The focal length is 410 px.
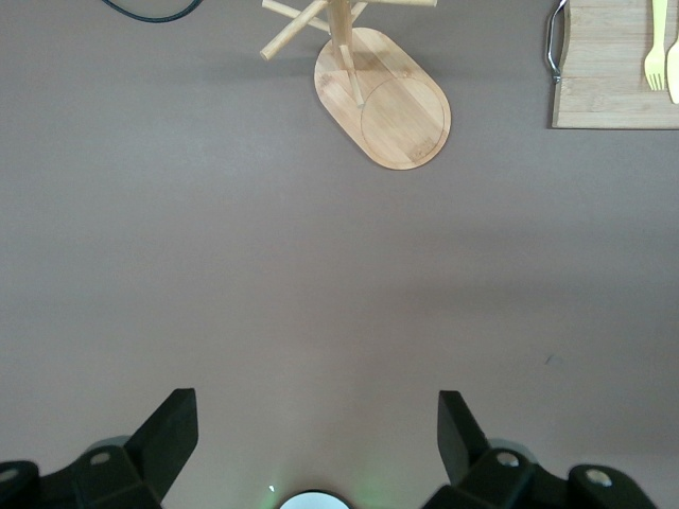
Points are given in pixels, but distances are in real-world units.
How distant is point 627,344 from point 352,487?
51.5cm

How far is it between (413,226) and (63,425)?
2.244 feet

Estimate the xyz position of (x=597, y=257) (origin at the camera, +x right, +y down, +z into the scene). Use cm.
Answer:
(39.2, -0.3, 62.8)

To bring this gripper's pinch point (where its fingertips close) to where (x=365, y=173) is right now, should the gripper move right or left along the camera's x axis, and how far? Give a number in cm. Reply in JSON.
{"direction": "right", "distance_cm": 4.4}

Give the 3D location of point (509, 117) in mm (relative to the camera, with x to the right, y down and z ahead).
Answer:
(242, -206, 594)

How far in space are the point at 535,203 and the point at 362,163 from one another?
0.875 ft

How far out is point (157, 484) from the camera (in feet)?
0.406

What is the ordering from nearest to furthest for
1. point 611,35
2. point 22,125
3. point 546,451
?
point 611,35 → point 22,125 → point 546,451

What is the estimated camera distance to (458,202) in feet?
2.026

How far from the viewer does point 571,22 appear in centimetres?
55.3

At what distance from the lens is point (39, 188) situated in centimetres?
62.7

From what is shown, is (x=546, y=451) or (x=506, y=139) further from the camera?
(x=546, y=451)

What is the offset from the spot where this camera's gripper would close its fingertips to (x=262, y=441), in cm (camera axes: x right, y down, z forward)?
(-12.7, 25.0, 53.6)

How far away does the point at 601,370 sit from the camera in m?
0.662

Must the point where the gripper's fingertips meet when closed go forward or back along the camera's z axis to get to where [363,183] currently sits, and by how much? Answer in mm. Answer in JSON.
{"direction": "forward", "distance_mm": 452}

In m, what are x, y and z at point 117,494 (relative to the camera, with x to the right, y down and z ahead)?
(-0.047, 0.049, 0.085)

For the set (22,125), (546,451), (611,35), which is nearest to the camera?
(611,35)

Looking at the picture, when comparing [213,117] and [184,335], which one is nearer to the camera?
[213,117]

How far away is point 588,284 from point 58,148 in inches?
32.98

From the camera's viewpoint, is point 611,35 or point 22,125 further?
point 22,125

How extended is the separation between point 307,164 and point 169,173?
21.0cm

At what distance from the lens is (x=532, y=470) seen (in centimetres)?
10.1

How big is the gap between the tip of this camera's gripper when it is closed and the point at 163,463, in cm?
6.0

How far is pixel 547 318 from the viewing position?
2.127 ft

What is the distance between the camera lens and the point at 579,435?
0.685m

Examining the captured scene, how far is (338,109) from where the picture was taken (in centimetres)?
58.8

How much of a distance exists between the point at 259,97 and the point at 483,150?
1.104 feet
